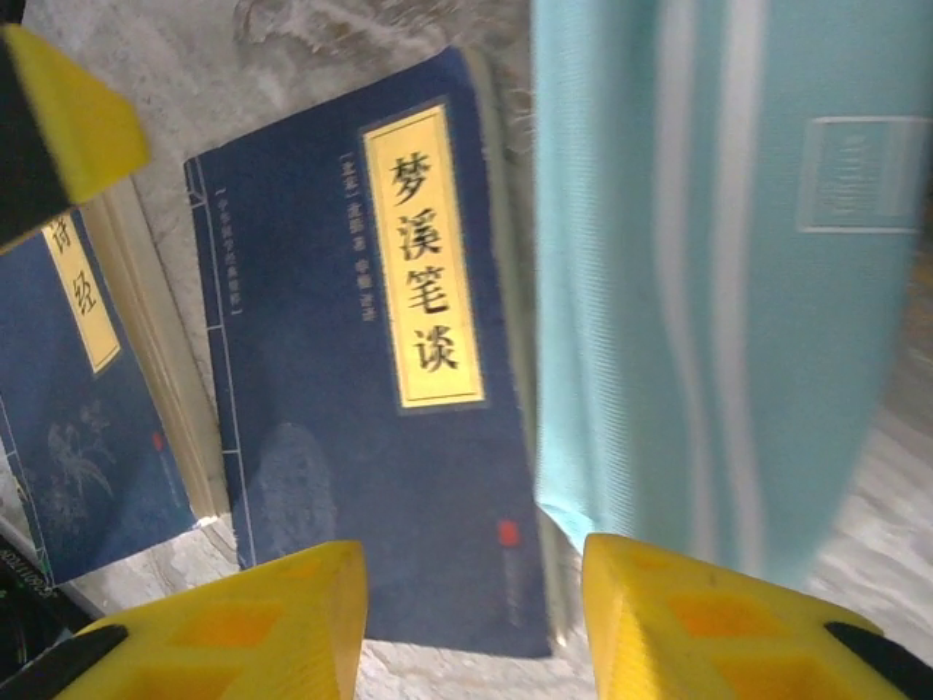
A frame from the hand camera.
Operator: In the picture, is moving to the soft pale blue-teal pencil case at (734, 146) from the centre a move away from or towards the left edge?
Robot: away from
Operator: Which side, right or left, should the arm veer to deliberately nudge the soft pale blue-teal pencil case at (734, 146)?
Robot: right
